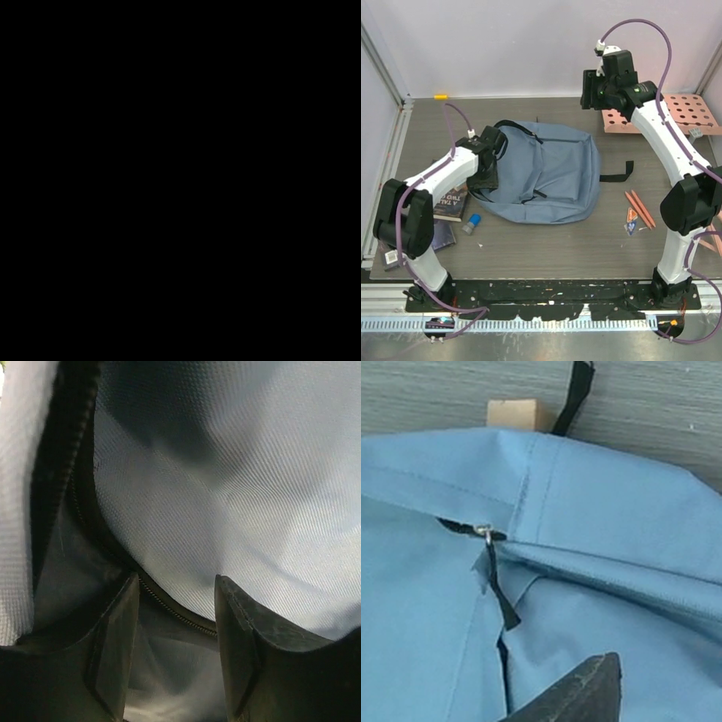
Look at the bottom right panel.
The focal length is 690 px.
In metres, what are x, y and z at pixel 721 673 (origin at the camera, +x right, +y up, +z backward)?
(0.083, -0.061, -0.309)

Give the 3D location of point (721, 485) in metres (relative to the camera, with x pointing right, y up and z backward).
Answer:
(0.104, 0.034, -0.392)

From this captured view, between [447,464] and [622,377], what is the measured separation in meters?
0.123

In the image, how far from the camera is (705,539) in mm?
336

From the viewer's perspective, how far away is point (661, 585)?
1.107 feet

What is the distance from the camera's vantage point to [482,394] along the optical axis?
46.6cm

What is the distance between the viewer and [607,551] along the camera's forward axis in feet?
1.159

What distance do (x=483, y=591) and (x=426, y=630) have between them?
0.126 ft

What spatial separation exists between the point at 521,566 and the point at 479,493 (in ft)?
0.140

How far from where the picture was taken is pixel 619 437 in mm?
423

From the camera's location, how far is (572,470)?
370 millimetres

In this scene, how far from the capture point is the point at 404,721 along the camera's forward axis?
1.278 ft

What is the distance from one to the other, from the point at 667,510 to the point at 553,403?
0.131 metres

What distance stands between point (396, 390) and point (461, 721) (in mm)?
228

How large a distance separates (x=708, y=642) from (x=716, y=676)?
0.022 meters

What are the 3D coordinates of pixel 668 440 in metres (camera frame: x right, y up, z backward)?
(0.076, 0.060, -0.410)

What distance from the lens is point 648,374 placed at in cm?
42.1

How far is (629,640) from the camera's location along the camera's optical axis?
33.6 centimetres
